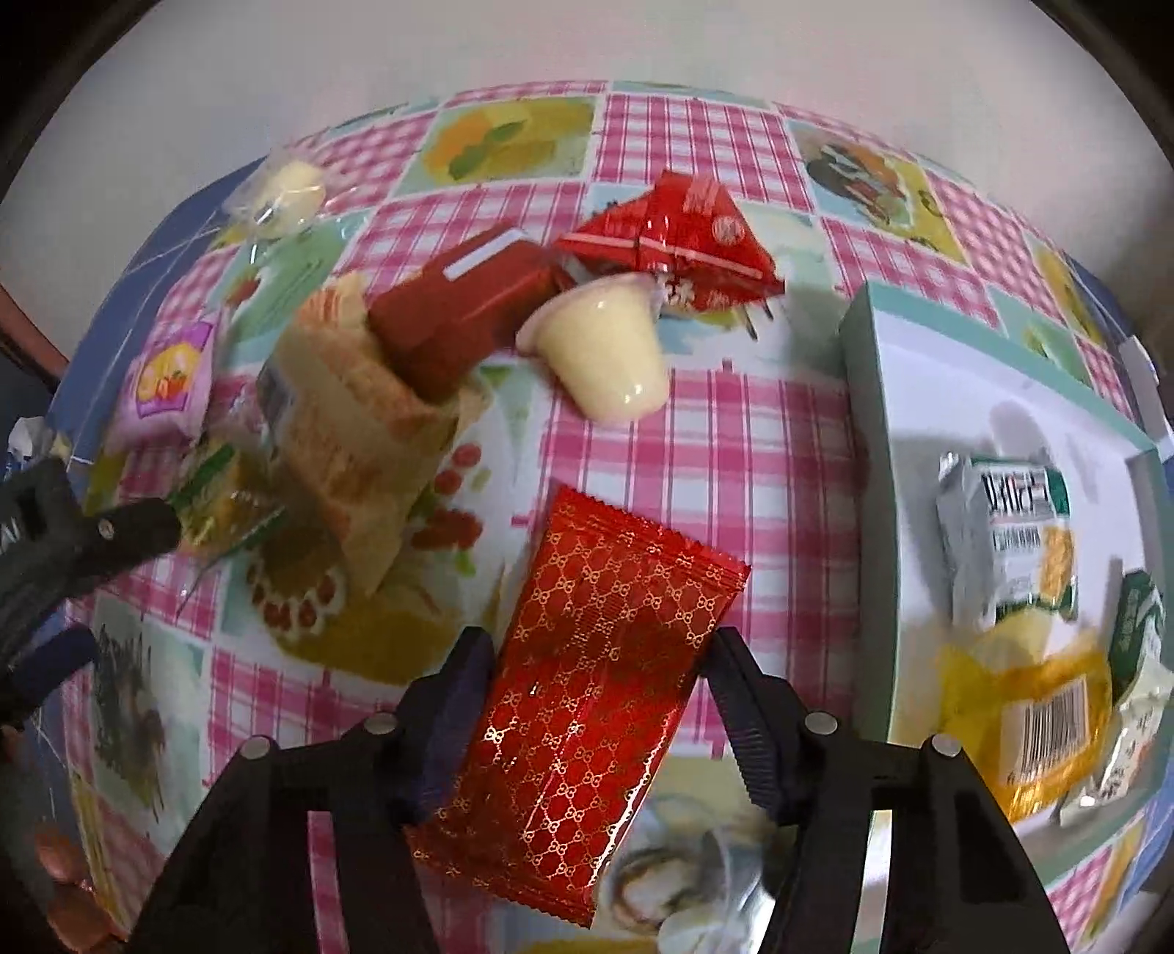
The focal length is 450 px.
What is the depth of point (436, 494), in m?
0.140
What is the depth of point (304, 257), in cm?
18.6
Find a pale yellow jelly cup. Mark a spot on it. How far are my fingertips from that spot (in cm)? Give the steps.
Where the fingertips would meet: pixel (598, 641), depth ≈ 12.9 cm
Pale yellow jelly cup: pixel (596, 332), depth ≈ 12.1 cm
Ahead = object depth - fingertip depth = 12.1 - 12.9 = -0.8 cm
Right of the fingertips ≈ 0.0 cm
Down from the fingertips ≈ -8.9 cm
Straight-line distance = √(ahead² + right² + down²) = √((-0.8)² + 0.0² + (-8.9)²) = 8.9 cm
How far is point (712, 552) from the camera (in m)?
0.119
